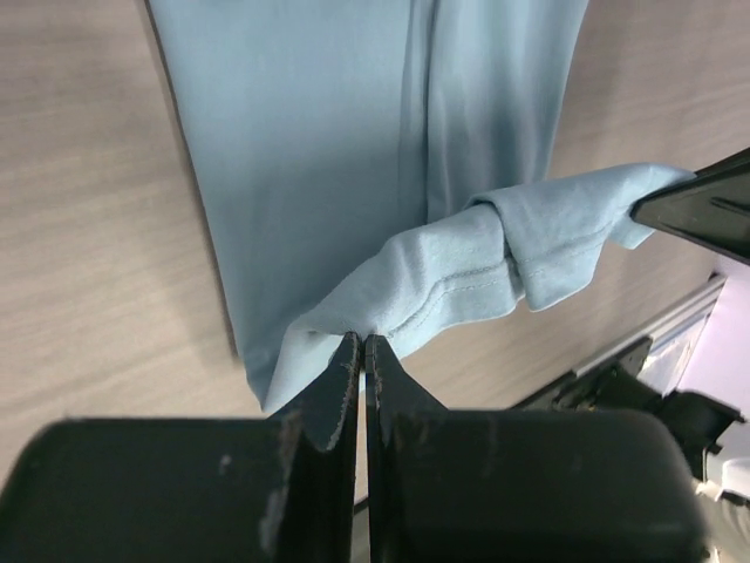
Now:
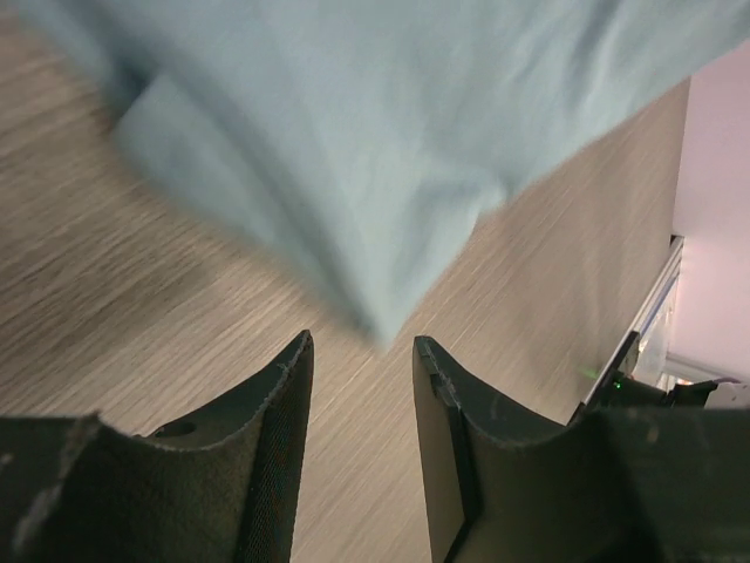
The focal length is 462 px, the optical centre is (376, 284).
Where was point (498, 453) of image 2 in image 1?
on the gripper
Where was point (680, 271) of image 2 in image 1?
[712, 313]
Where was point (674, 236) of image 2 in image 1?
[716, 273]
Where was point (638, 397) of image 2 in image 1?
[628, 388]
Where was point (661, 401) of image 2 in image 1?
[654, 398]
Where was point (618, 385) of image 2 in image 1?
[615, 373]
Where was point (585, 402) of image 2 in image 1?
[577, 373]
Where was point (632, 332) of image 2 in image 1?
[645, 337]
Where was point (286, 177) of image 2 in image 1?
out of view
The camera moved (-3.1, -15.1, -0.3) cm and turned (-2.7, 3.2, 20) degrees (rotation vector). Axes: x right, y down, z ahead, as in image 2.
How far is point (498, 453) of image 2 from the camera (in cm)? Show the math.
In image 1: it moves with the camera, so can't triangulate
Estimated depth ≈ 5.3 cm
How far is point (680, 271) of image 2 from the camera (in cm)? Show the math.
In image 1: (712, 313)
Lens distortion: small
Corrected for the turn = (712, 313) rotated by (2.7, -3.2, -20) degrees = (662, 183)
Parallax in y = 183 - 271 = -88 px
Pixels from centre = 183 - 284 = -101 px
Depth = (focal length × move down - pixels from centre × move ahead) / parallax = (462 × (-15.1) - (-101) × (-0.3)) / (-88) = (-6976.2 - 30.3) / (-88) = -7006.5 / (-88) = 79.6 cm
